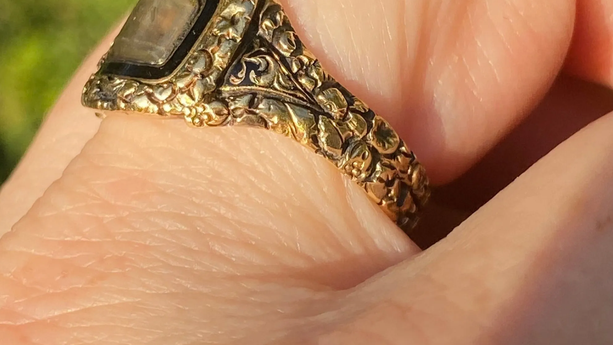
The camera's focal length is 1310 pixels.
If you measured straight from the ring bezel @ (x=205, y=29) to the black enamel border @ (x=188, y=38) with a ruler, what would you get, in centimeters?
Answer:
0.1
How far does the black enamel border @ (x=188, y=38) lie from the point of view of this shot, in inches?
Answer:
2.9
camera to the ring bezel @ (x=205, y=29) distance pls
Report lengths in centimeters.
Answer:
7.3
